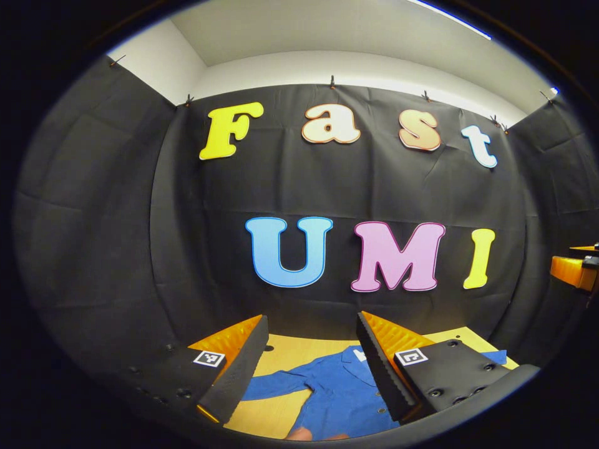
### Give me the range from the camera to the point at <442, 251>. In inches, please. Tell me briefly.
Close to 25.4 in.

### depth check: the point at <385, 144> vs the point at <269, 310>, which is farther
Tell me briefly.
Farther: the point at <269, 310>

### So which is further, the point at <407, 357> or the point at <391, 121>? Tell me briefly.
The point at <391, 121>.

